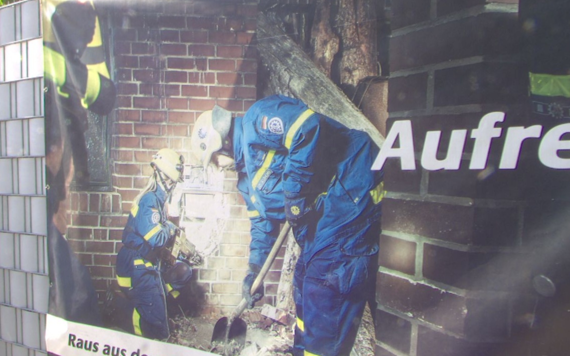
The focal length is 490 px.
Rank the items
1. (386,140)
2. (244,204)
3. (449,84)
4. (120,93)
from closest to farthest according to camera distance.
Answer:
(449,84)
(386,140)
(244,204)
(120,93)

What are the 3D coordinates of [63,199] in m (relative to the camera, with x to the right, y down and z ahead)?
(-1.11, 0.11, 2.35)

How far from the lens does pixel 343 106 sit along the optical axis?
1634mm

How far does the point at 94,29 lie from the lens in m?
2.18

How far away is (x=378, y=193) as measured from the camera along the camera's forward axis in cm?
162

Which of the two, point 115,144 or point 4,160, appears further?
point 4,160

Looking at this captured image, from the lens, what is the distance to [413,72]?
1.55m

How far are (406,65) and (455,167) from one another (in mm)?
345

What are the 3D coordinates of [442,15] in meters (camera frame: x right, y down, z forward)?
(0.45, -0.45, 1.49)

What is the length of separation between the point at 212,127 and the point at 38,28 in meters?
1.20

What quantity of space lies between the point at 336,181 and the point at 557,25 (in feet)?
2.39

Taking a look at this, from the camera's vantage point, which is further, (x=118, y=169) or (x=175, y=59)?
(x=118, y=169)

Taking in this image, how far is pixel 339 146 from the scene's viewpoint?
5.38ft

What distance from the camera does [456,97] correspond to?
1496 mm

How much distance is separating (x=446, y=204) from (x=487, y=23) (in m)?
0.51

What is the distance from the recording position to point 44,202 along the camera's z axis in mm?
2435

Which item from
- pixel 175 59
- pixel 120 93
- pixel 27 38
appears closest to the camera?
pixel 175 59

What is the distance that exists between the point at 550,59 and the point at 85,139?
6.20 feet

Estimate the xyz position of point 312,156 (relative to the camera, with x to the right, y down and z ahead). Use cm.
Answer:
(9, -7, 170)

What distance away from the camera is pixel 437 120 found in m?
1.54

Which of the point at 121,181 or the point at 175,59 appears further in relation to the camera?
the point at 121,181

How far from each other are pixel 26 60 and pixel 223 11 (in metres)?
1.24

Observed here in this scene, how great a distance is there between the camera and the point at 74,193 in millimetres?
2295
